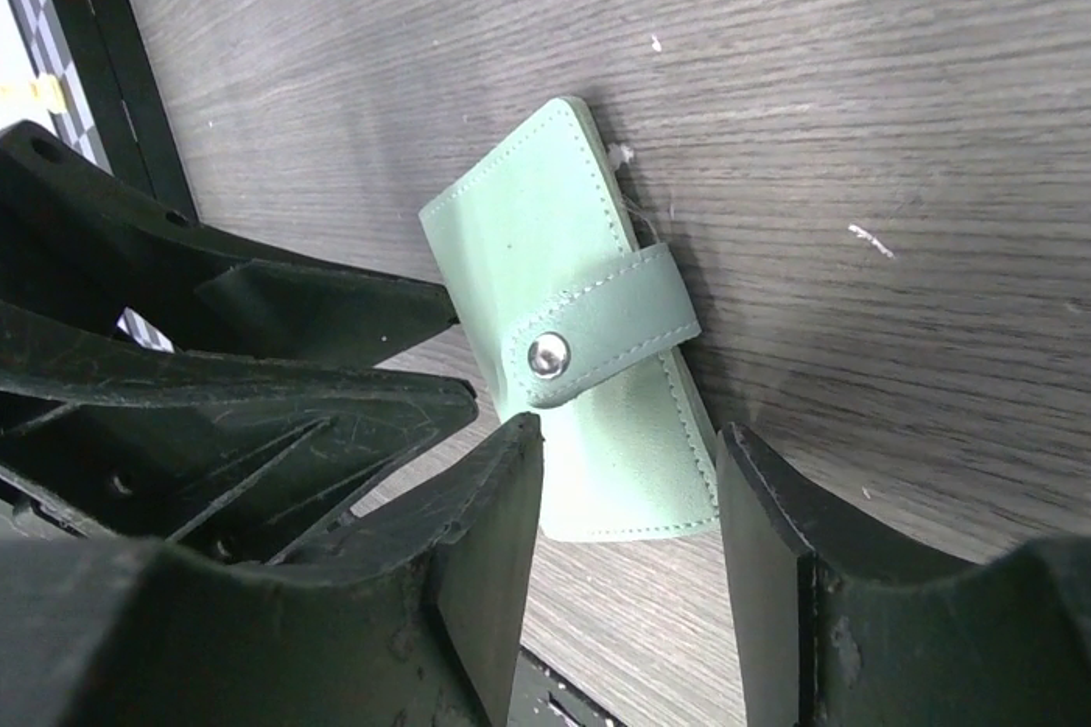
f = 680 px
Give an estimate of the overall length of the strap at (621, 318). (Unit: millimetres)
43 mm.
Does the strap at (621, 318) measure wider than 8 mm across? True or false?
True.
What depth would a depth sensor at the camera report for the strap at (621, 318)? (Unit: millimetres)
141 mm.
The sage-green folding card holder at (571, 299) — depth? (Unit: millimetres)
143 mm.
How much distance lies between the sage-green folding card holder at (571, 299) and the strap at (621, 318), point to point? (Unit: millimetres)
12 mm.
